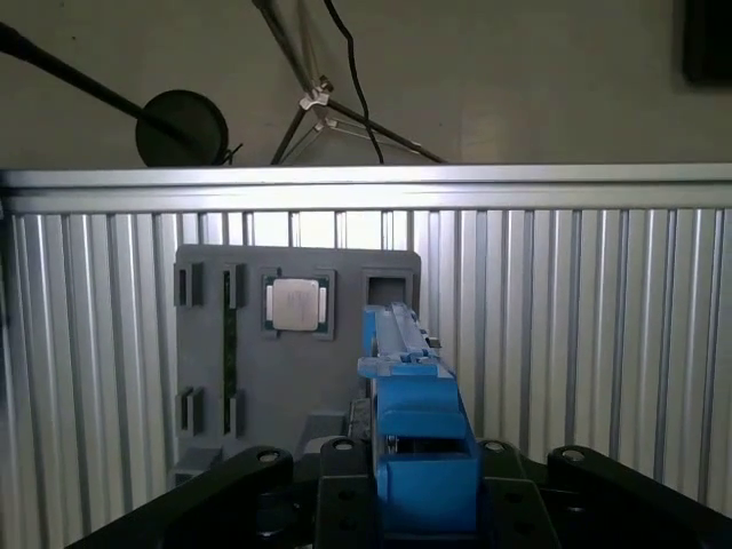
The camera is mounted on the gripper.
* **the disk near <413, 424> camera distance (inches):** 4.2
* **the surface at <685, 82> camera distance (inches):** 45.2
* **dist the disk near <413, 424> to the surface at <685, 82> (inches):** 56.1
* **the surface at <320, 221> camera distance (inches):** 15.1
